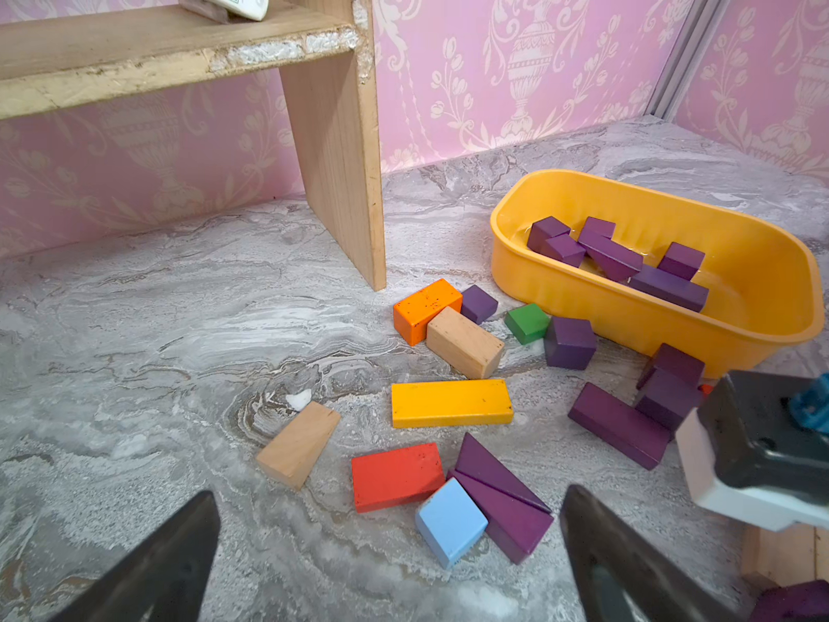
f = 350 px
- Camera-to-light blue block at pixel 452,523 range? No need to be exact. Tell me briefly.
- The depth is 20 cm.
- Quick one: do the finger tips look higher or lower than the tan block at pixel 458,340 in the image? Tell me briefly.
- The finger tips are lower in the image.
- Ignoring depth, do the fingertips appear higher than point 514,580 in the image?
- Yes.
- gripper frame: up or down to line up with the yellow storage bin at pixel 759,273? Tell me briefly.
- You'd move down.
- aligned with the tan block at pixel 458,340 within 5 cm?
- no
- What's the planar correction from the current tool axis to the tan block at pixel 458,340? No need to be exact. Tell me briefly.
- It's 6 cm right and 7 cm down.
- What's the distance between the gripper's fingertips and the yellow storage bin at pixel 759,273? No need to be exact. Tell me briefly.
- 42 cm from the fingertips.
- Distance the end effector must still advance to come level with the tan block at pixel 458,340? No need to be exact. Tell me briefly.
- Close to 18 cm.
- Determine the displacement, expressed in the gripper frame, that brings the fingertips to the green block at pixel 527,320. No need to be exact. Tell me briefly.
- You'd move 12 cm right, 7 cm down and 22 cm forward.
